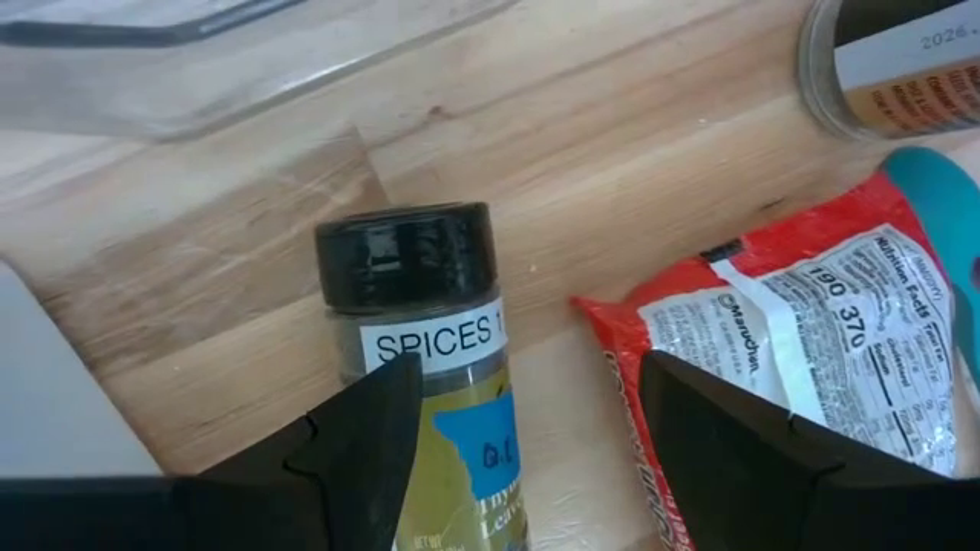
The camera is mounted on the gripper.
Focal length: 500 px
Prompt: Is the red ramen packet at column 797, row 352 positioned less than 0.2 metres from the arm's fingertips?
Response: Yep.

